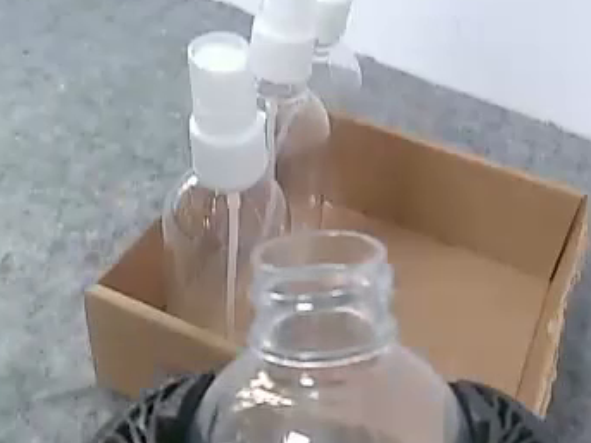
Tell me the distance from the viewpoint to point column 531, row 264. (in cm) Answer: about 35.1cm
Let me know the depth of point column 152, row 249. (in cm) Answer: about 30.0cm
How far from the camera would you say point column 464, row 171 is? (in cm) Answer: about 34.5cm
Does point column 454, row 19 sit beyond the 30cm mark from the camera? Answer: yes
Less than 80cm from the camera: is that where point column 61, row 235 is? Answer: yes
